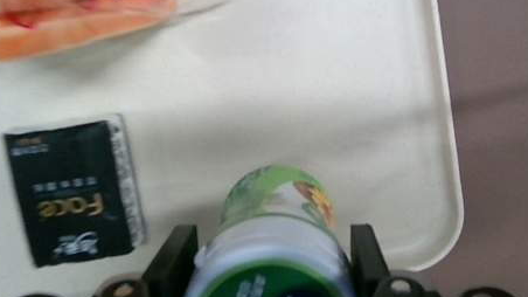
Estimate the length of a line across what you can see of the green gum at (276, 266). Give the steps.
True size ≈ 4.3 cm
Opposite edges: (195, 266), (348, 266)
Apparent size = 348 - 195 = 153 px
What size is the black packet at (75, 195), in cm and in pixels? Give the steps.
True size ≈ 7.2 cm
Opposite edges: (64, 128), (87, 261)
Apparent size = √((87 - 64)² + (261 - 128)²) = 135 px
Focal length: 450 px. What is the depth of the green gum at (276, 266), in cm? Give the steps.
Depth = focal length · true size / apparent size = 450 · 4.3 / 153 = 12.6 cm
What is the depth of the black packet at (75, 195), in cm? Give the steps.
Depth = focal length · true size / apparent size = 450 · 7.2 / 135 = 24.0 cm
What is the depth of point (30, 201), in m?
0.232
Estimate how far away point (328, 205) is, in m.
0.199
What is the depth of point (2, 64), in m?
0.249
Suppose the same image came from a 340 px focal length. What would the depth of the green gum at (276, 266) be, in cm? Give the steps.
Depth = focal length · true size / apparent size = 340 · 4.3 / 153 = 9.6 cm
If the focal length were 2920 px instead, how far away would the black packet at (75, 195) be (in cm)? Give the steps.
Depth = focal length · true size / apparent size = 2920 · 7.2 / 135 = 155.7 cm
